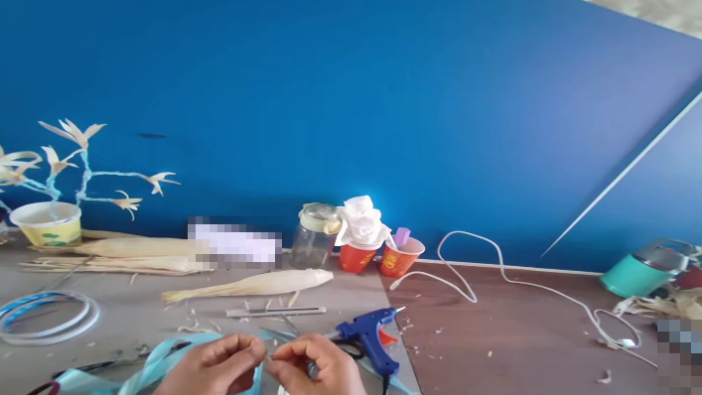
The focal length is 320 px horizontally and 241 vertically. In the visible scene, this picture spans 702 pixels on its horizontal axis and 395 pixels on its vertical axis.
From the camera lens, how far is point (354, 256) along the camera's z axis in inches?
22.22

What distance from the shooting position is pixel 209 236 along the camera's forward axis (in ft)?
1.838

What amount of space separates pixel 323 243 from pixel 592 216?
547 millimetres

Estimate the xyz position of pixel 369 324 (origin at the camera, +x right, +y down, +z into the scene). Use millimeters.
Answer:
(25, 241, 431)

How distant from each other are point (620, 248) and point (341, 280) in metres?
0.632

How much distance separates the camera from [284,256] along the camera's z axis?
0.568 metres

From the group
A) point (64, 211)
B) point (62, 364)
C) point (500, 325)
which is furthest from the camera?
point (500, 325)

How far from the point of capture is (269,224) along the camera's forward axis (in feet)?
1.831

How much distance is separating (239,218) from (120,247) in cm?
18.5

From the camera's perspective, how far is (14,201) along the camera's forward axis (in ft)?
1.526

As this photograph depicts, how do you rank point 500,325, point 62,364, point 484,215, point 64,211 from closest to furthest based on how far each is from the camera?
point 62,364
point 64,211
point 500,325
point 484,215

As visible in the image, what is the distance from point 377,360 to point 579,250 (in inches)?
22.37

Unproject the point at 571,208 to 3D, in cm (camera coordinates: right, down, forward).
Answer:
(43.8, 3.0, 62.8)

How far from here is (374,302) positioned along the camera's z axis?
49.7 centimetres

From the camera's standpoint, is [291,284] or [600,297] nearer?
[291,284]

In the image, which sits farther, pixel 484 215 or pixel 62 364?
pixel 484 215

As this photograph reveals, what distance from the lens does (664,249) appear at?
25.55 inches

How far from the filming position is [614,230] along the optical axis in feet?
2.159

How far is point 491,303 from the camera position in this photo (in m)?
0.563

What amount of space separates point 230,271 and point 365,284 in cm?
23.5

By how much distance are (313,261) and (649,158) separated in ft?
2.135

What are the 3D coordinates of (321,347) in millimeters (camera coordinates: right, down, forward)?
(-27, 182, 271)

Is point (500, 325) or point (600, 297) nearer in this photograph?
point (500, 325)
